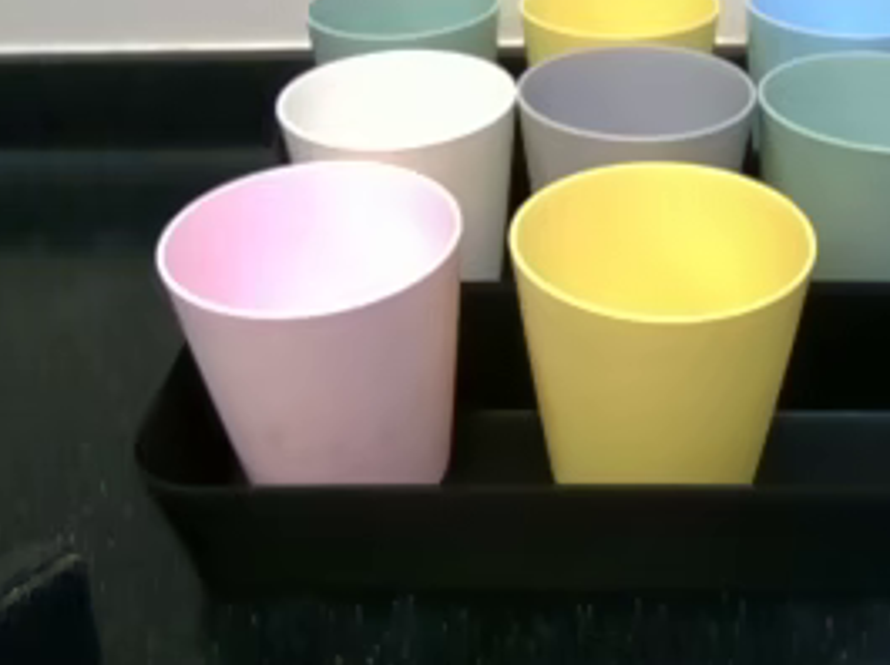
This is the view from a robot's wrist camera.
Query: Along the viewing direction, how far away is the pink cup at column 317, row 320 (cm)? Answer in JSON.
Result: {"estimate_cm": 23.7}
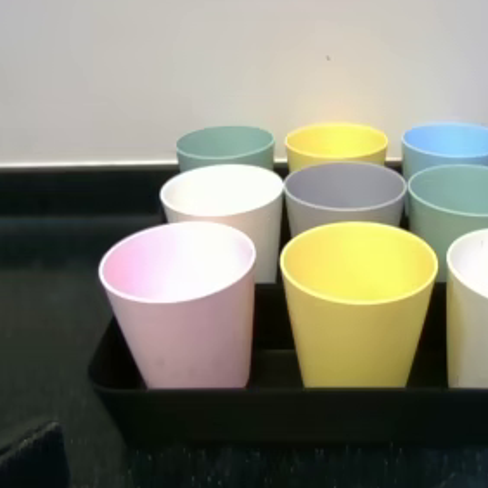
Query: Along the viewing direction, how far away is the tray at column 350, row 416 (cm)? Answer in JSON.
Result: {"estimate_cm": 26.9}
